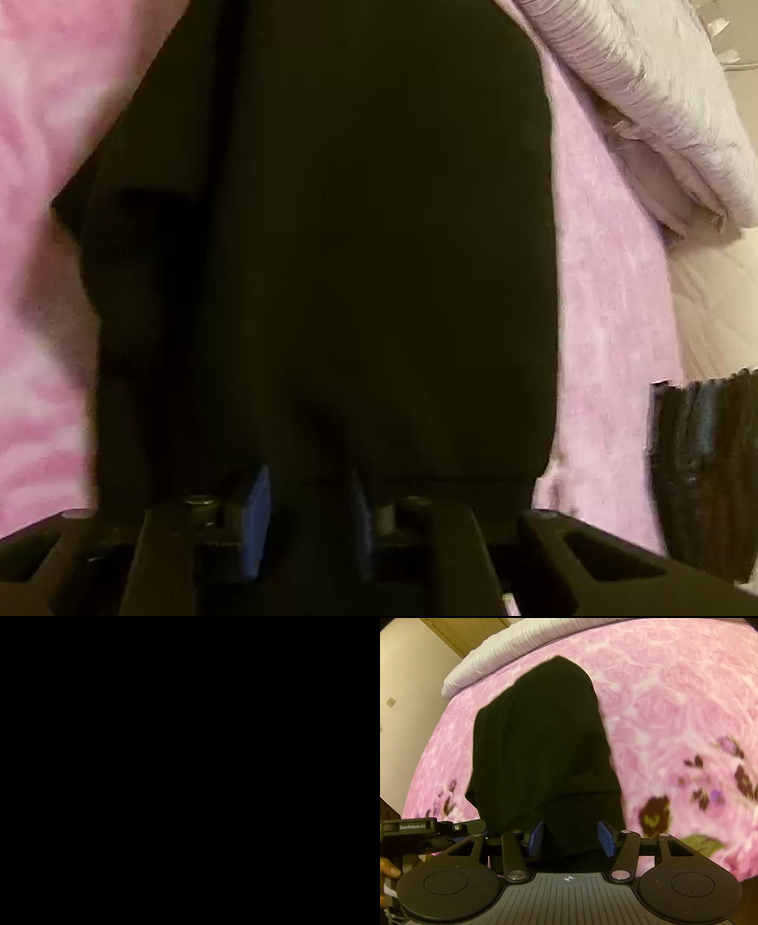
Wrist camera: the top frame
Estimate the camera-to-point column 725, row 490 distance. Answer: That's 28.6 inches.
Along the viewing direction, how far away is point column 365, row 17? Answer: I'd say 7.5 inches.
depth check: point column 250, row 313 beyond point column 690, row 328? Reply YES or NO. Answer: NO.
